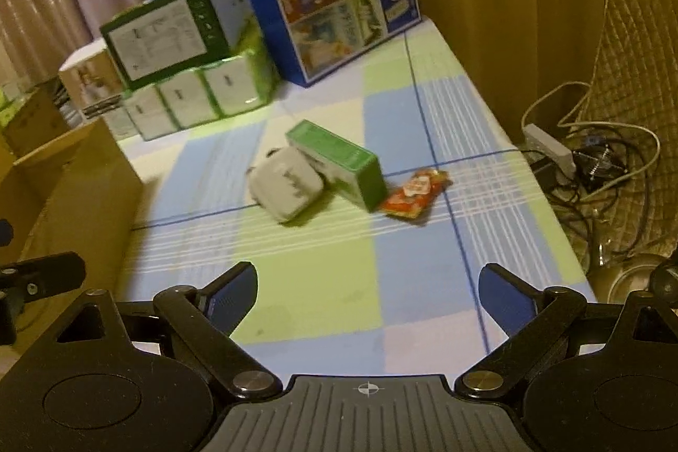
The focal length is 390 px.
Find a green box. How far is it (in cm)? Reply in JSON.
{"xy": [349, 167], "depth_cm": 36.4}
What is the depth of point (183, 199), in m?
0.479
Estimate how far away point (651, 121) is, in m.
0.618
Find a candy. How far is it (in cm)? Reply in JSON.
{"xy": [419, 190], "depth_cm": 37.5}
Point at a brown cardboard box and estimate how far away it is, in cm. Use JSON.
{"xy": [70, 195], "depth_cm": 33.9}
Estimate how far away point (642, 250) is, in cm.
60.0
